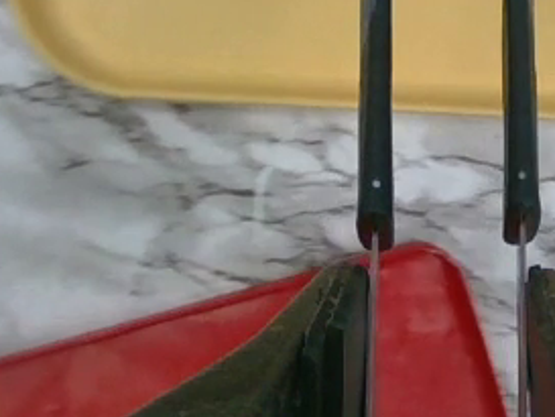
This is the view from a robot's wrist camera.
<question>Along the viewing direction, how far away is the spot at x=259, y=25 (inches)?</question>
<answer>11.1 inches</answer>
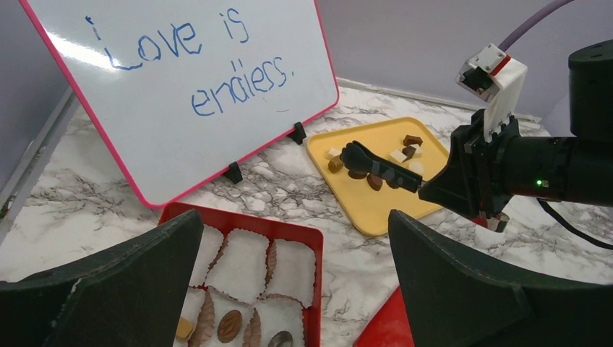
<question>Along the viewing direction, how far away is the spot at x=350, y=150 (inches)?</question>
<answer>17.9 inches</answer>
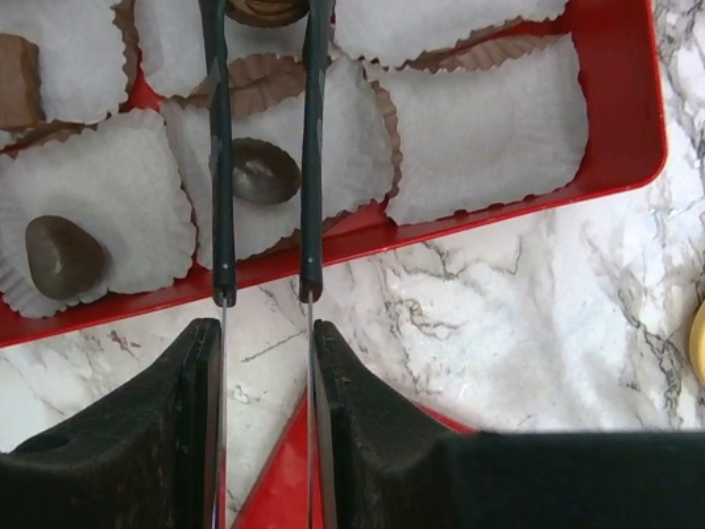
<question>Along the viewing direction, how far away is the spot at x=160, y=527 (inches)?</question>
<answer>2.8 inches</answer>
